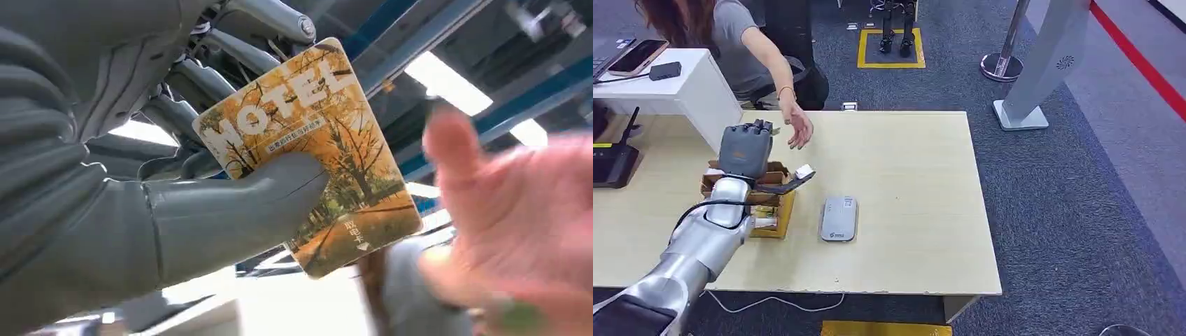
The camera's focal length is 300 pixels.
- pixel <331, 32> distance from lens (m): 1.61
